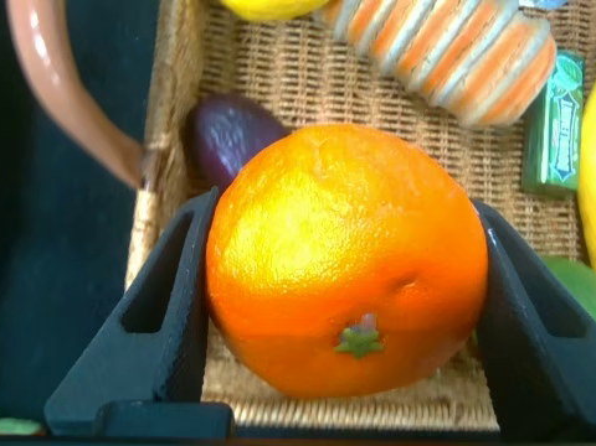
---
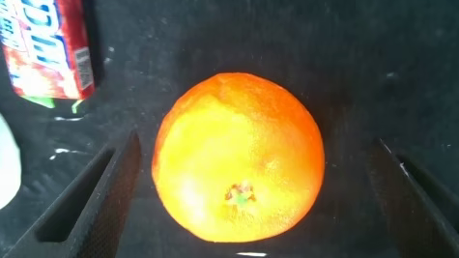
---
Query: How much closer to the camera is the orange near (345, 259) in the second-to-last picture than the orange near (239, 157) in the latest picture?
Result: 3.1cm
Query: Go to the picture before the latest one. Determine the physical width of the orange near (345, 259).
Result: 6.7cm
